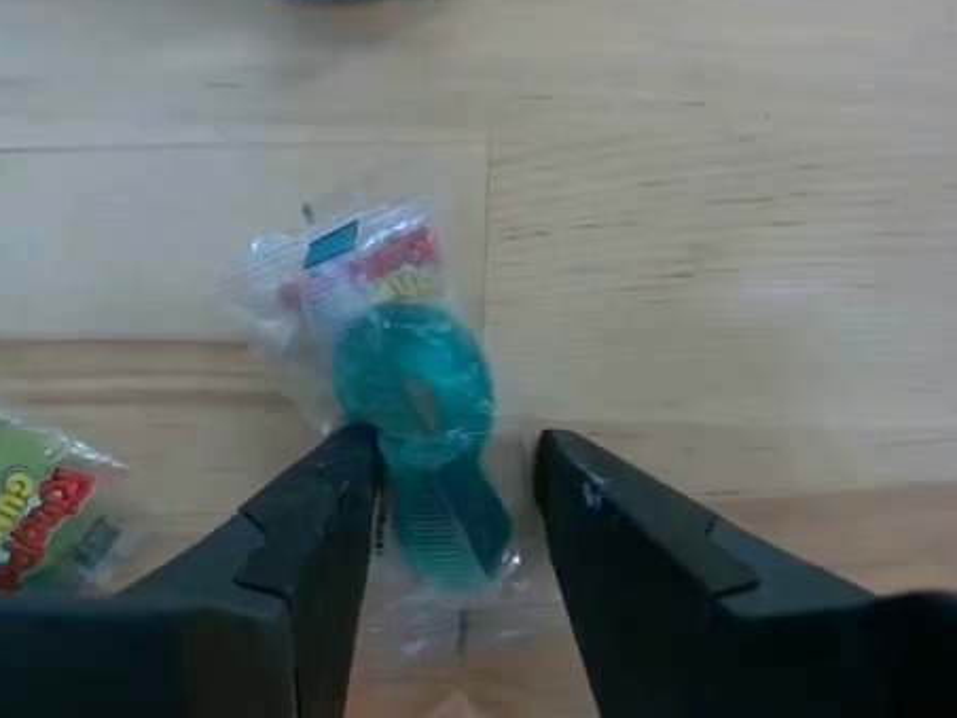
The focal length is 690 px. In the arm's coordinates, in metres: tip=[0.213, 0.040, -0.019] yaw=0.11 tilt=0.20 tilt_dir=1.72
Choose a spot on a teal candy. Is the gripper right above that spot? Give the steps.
Teal candy: at (411, 371)
Spot straight below the gripper: (468, 463)
Error right in the image ≈ -0.009 m
Error up in the image ≈ 0.016 m
Image right, in the arm's axes = (cos(yaw), sin(yaw)) = (cos(0.11), sin(0.11)) = (0.994, 0.110)
Image up, in the arm's axes = (-sin(yaw), cos(yaw)) = (-0.110, 0.994)
Move = error right × image right + error up × image up = -0.009 × (0.994, 0.110) + 0.016 × (-0.110, 0.994) = (-0.011, 0.015) m
Target = tip + move = (0.213, 0.040) + (-0.011, 0.015) = (0.202, 0.055) m
Length of the move = √((-0.011)² + 0.015²) = 0.019 m
Lined up (within 0.02 m)? 0.019 < 0.02, so yes
